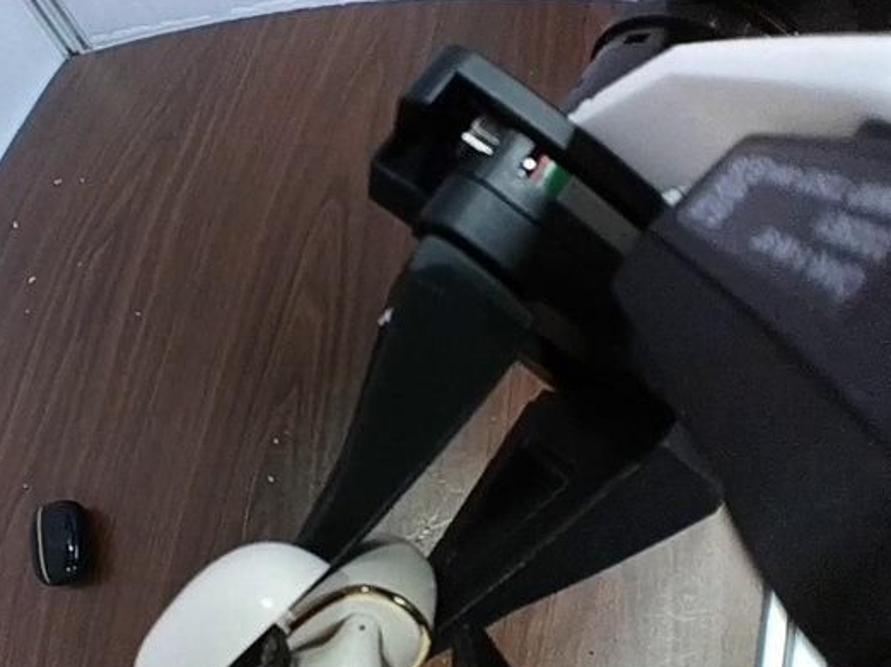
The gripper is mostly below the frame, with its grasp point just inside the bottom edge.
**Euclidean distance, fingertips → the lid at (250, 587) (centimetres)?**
2.6

